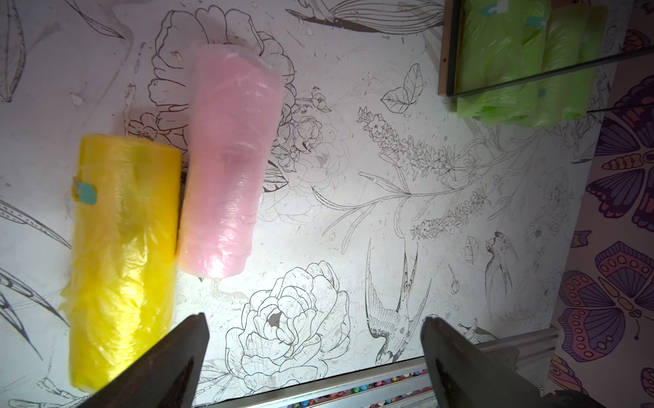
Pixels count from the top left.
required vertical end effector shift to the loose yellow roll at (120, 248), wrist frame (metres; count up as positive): +0.01
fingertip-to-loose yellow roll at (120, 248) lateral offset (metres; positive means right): -0.11
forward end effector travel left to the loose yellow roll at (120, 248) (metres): 0.04
